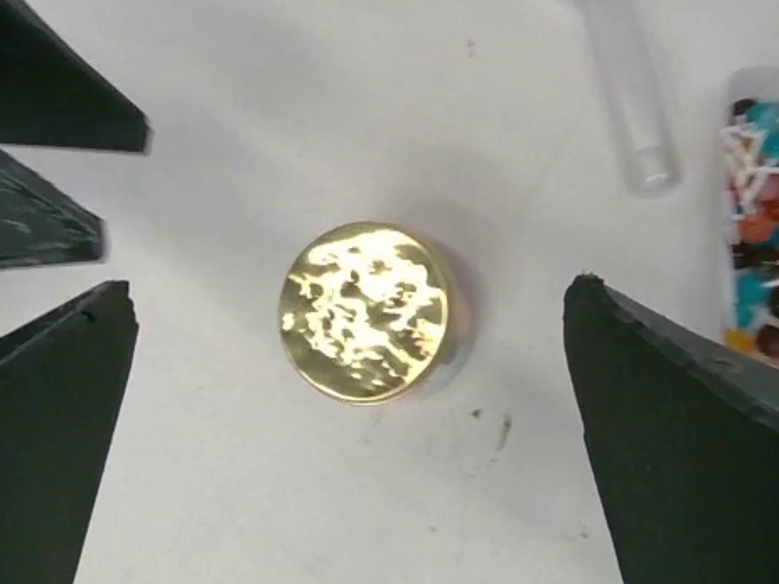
true width of the gold lid at column 365, row 302: 0.082 m
the gold lid at column 365, row 302 distance from lens: 0.332 m
